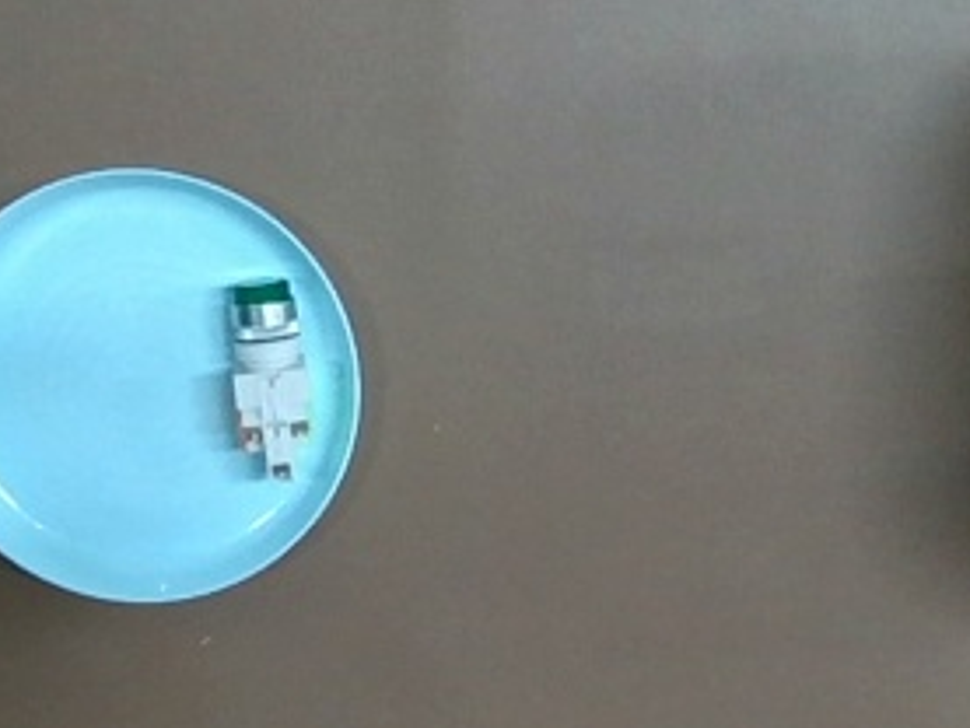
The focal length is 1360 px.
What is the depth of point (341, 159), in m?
0.565
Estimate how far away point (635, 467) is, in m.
0.589
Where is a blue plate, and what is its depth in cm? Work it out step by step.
Location: (78, 418)
Opposite edges: (138, 169), (138, 600)
Size in pixels = 600 - 169 = 431 px
True size: about 18.5 cm
Distance from the camera = focal length * true size / size in pixels = 1360 * 18.5 / 431 = 58.4 cm
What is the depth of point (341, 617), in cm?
60.3
